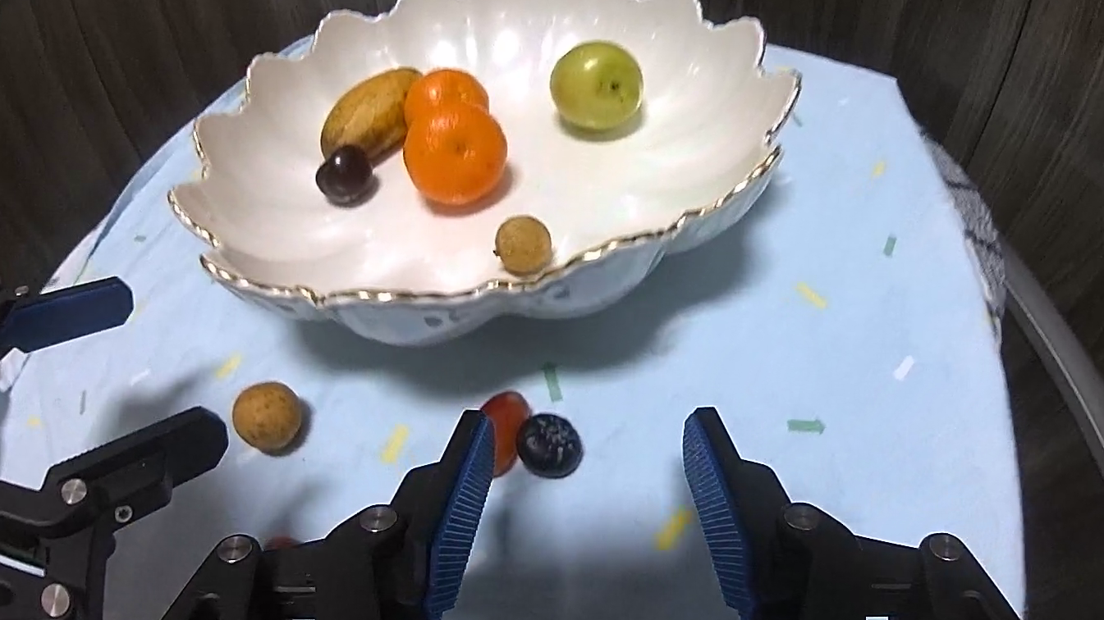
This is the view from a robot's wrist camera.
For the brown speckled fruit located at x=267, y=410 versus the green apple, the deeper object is the green apple.
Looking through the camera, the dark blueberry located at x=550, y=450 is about 0.15 meters away.
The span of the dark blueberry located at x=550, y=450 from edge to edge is 0.02 meters.
